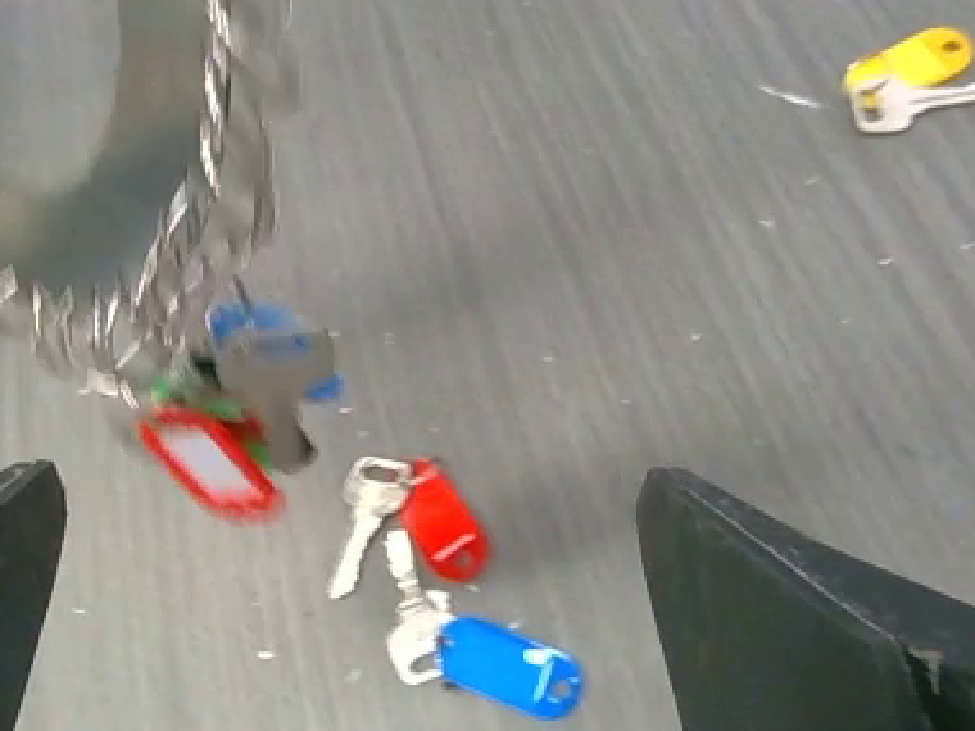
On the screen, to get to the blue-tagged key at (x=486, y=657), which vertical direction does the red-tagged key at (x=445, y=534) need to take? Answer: down
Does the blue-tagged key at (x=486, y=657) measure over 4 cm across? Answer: no
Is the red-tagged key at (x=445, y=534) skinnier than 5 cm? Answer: yes
